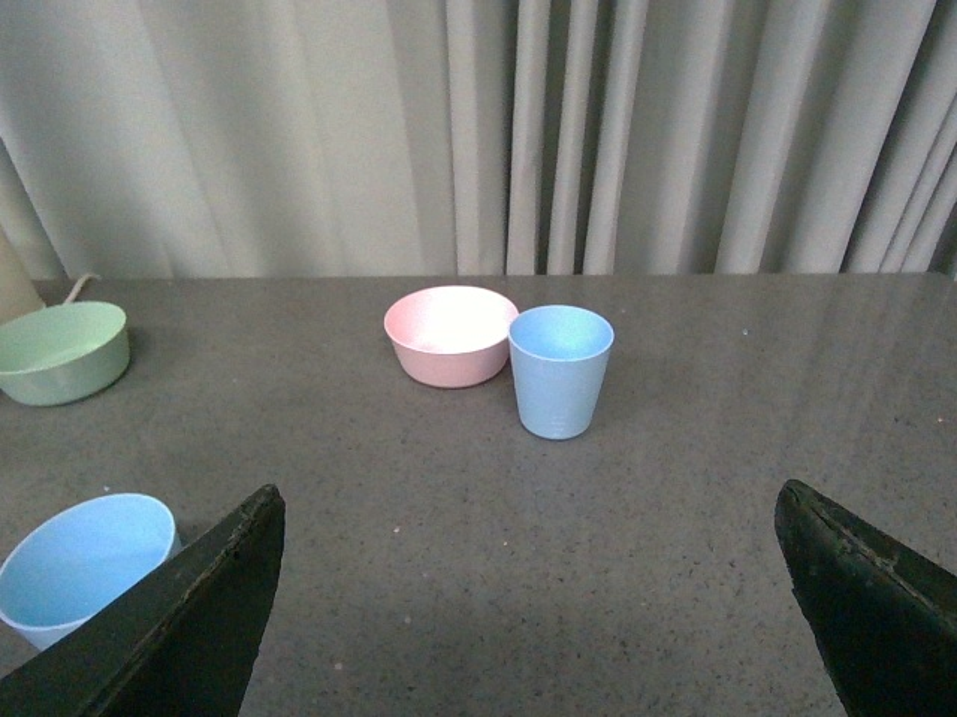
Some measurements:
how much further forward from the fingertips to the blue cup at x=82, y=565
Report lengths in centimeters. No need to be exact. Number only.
14
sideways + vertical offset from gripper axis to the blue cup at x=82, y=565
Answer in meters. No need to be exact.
0.22 left, 0.18 down
